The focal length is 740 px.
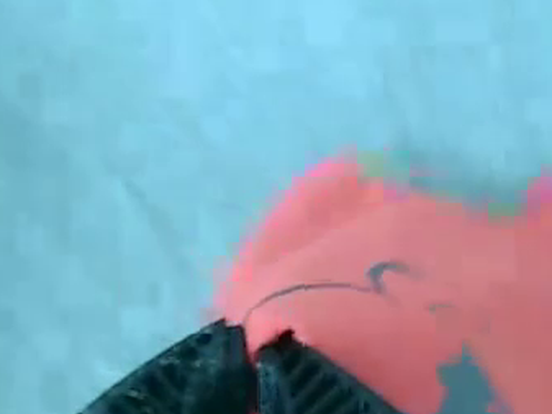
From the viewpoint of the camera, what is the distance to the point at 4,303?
0.296 metres

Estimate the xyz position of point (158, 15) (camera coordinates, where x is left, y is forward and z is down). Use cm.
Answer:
(4.7, 30.4, -7.7)

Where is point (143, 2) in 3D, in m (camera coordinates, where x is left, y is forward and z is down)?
(0.053, 0.305, -0.082)

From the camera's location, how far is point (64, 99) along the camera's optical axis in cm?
30.3

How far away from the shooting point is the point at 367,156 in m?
0.288

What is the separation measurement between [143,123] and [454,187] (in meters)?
0.125

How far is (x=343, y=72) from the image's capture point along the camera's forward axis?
0.961 feet

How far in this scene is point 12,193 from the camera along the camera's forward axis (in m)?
0.300

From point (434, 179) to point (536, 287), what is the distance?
57 mm

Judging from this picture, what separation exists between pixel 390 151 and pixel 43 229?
14.0 centimetres

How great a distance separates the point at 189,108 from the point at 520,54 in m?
0.130

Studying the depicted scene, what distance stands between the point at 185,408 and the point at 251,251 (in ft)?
0.570

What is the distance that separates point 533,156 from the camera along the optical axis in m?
0.283

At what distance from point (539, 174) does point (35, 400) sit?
0.701 ft

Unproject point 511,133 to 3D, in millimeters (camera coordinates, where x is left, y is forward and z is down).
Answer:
(-90, 285, -28)

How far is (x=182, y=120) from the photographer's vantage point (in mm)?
297

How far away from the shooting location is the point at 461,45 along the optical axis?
0.290m

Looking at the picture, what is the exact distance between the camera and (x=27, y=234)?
0.975ft
